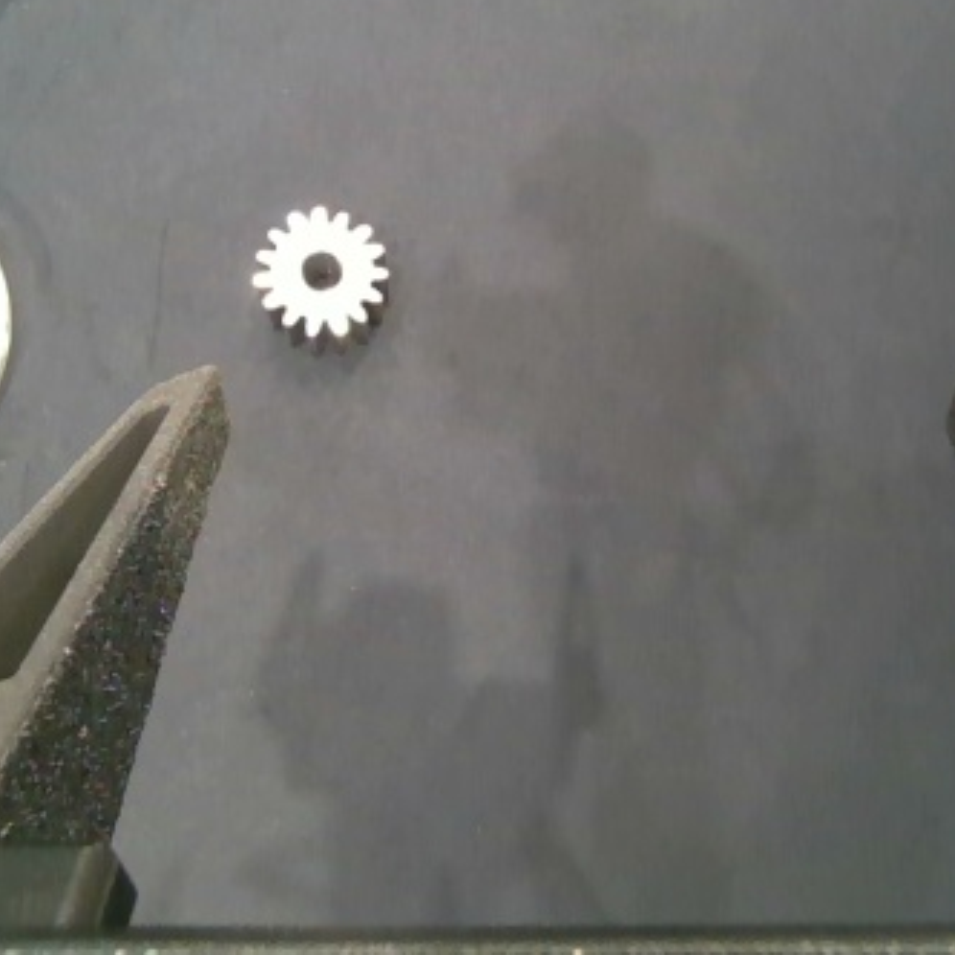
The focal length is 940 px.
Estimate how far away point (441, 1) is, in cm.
40.6
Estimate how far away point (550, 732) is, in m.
0.372
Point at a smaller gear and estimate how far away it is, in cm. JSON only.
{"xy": [320, 277], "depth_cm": 37.0}
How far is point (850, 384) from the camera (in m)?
0.407
